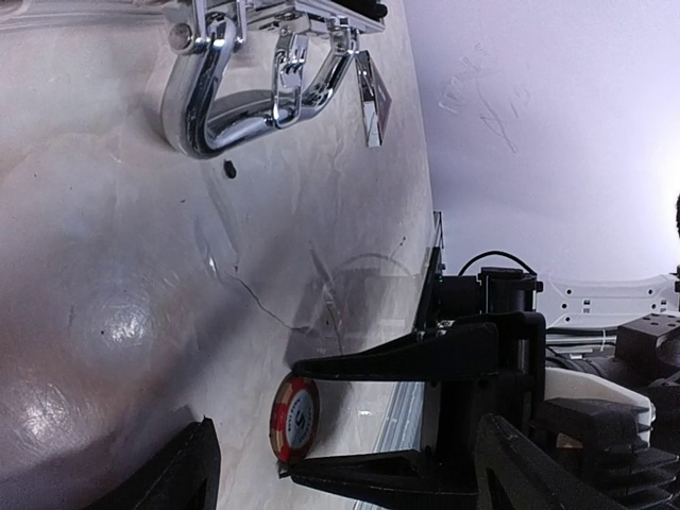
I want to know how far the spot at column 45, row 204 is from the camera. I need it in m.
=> ~0.06 metres
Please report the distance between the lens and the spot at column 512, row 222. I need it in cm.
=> ~64 centimetres
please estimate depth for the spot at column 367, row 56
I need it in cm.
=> ~23 centimetres
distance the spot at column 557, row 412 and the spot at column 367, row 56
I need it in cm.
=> ~23 centimetres
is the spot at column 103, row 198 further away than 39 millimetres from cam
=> Yes
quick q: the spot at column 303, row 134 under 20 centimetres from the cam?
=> Yes
